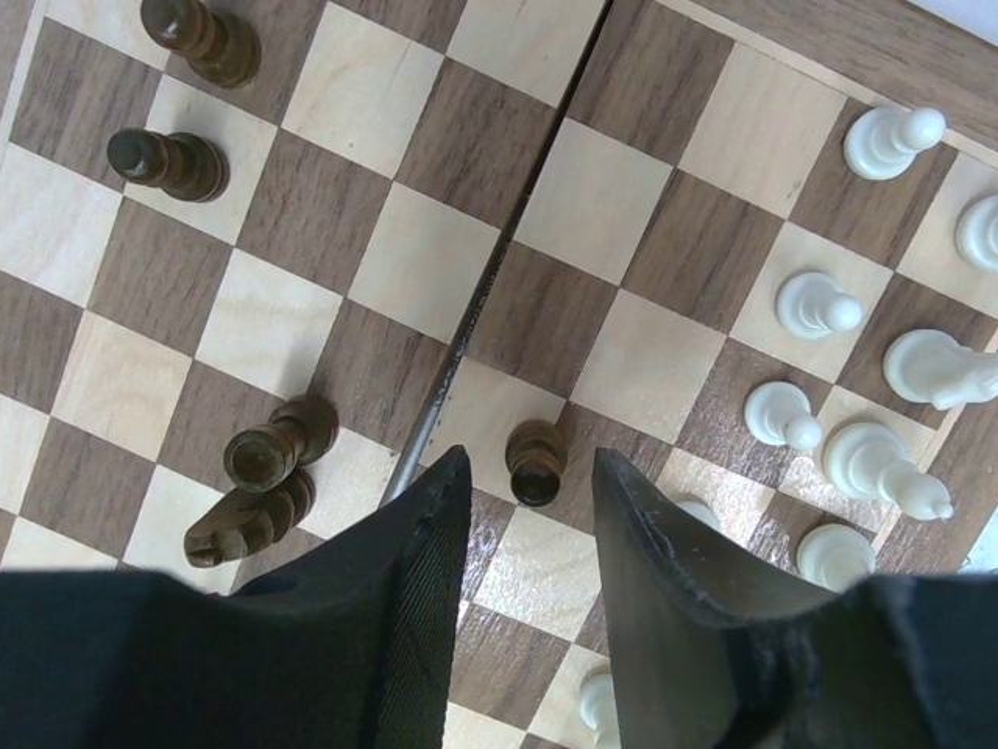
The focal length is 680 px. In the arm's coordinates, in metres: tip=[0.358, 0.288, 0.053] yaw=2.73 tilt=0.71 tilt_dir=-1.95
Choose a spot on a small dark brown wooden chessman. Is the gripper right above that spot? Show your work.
Small dark brown wooden chessman: pixel (173, 163)
Spot straight below the gripper: (532, 464)
Gap right in the image ≈ -0.076 m
Gap up in the image ≈ 0.066 m
Image right, in the arm's axes = (cos(yaw), sin(yaw)) = (cos(2.73), sin(2.73)) = (-0.916, 0.400)
Image up, in the arm's axes = (-sin(yaw), cos(yaw)) = (-0.400, -0.916)
Move = gap right × image right + gap up × image up = -0.076 × (-0.916, 0.400) + 0.066 × (-0.400, -0.916) = (0.043, -0.091) m
Target = tip + move = (0.358, 0.288) + (0.043, -0.091) = (0.401, 0.197) m
Distance to move = √(0.043² + (-0.091)²) = 0.101 m
Lined up (within 0.02 m)? 0.101 ≥ 0.02, so no
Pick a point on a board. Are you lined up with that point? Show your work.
Board: pixel (152, 312)
Spot straight below the gripper: (532, 464)
Gap right in the image ≈ -0.095 m
Gap up in the image ≈ 0.033 m
Image right, in the arm's axes = (cos(yaw), sin(yaw)) = (cos(2.73), sin(2.73)) = (-0.916, 0.400)
Image up, in the arm's axes = (-sin(yaw), cos(yaw)) = (-0.400, -0.916)
Move = gap right × image right + gap up × image up = -0.095 × (-0.916, 0.400) + 0.033 × (-0.400, -0.916) = (0.074, -0.068) m
Target = tip + move = (0.358, 0.288) + (0.074, -0.068) = (0.432, 0.220) m
Distance to move = √(0.074² + (-0.068)²) = 0.100 m
Lined up (within 0.02 m)? 0.100 ≥ 0.02, so no
